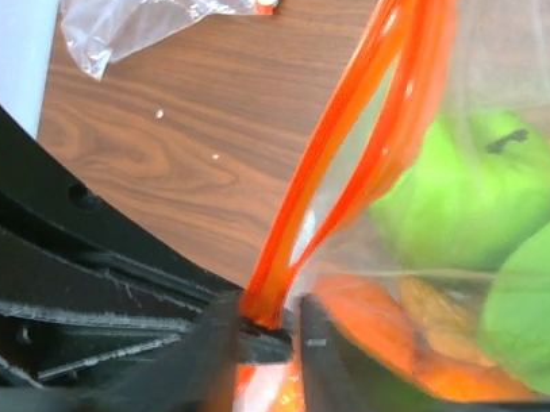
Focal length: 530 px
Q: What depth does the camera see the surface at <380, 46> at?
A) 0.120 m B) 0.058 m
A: A
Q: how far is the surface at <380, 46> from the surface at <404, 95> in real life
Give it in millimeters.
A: 12 mm
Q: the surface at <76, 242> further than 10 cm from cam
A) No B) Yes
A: B
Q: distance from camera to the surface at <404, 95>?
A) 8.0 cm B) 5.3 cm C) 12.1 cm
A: C
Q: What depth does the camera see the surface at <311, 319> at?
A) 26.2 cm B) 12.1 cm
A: B
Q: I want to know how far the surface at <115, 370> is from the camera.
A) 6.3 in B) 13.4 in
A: A
